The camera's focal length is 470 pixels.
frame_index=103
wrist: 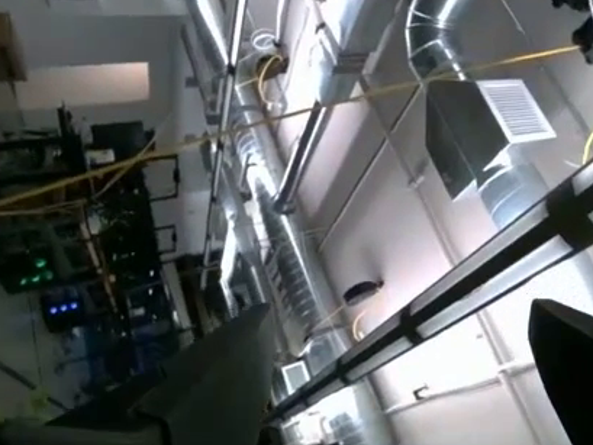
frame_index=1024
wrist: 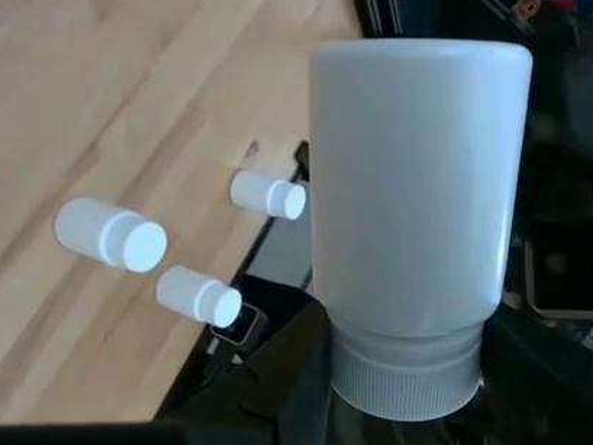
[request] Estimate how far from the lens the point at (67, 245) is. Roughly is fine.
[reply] 1 ft.
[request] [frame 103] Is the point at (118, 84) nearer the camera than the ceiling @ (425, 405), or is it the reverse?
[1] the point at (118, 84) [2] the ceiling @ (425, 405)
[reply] [2]
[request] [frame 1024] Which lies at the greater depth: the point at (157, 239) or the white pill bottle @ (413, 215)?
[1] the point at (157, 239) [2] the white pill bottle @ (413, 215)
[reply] [1]
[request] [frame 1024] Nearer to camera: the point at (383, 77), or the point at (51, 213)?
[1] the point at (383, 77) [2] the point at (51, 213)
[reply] [1]
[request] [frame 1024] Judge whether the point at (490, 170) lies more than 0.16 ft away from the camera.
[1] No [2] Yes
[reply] [2]
